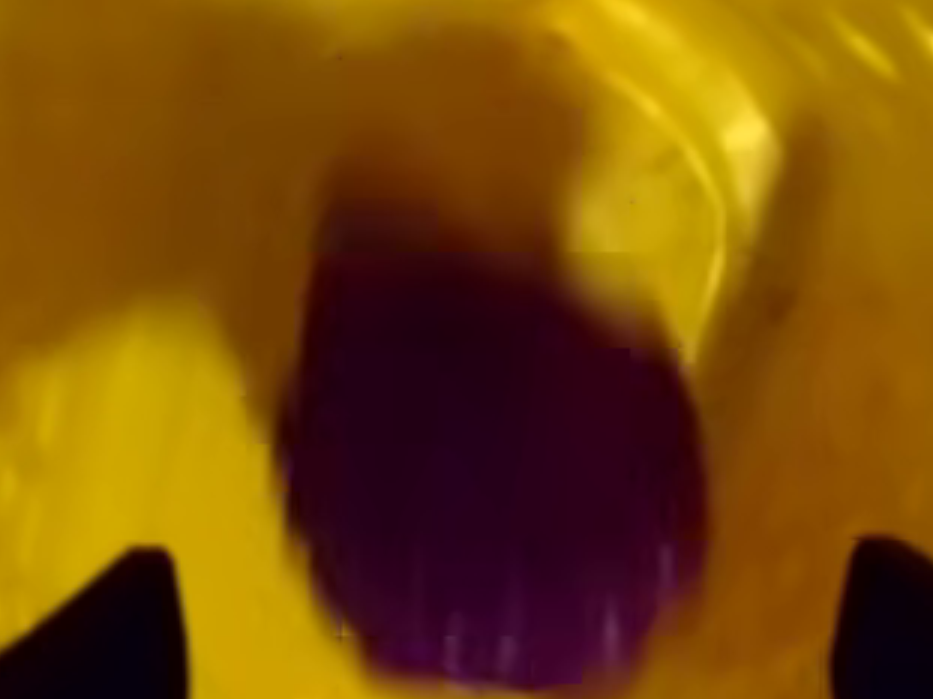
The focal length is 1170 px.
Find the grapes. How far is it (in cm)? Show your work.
Pixel: (487, 487)
Edge pixels: (469, 683), (515, 269)
Size in the image = √((515 - 469)² + (683 - 269)²) = 417 px
True size ≈ 7.8 cm
Distance = focal length · true size / size in the image = 1170 · 7.8 / 417 = 21.9 cm
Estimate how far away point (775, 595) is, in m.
0.223
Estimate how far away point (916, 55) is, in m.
0.170
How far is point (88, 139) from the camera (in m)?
0.198
